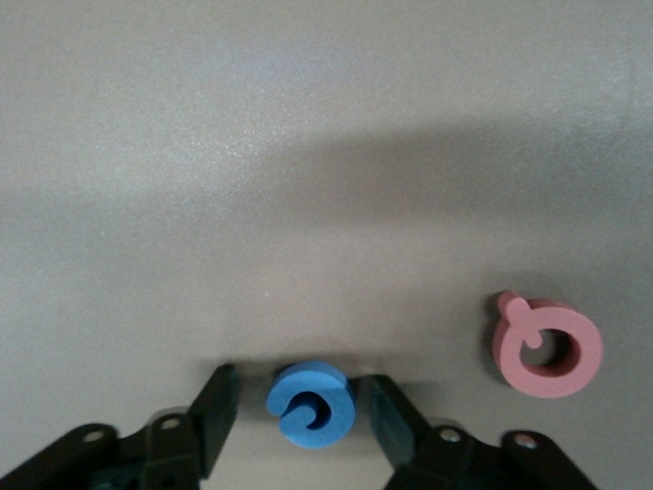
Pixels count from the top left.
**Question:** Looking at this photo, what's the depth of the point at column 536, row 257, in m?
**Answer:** around 0.131 m

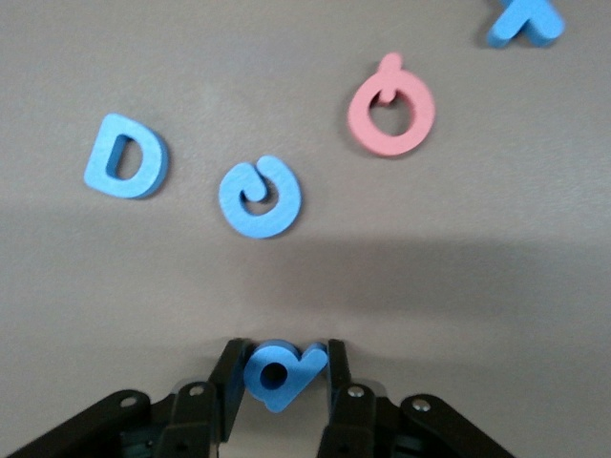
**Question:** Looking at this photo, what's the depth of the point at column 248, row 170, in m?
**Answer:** around 0.146 m

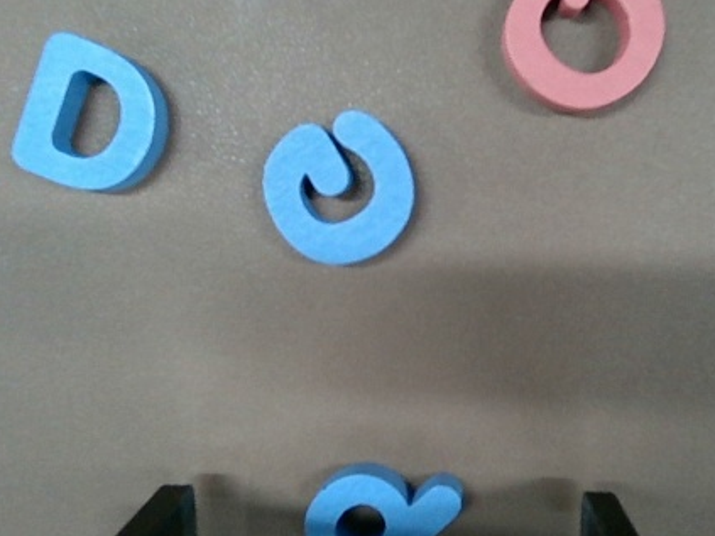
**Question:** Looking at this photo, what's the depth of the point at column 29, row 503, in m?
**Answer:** around 0.165 m

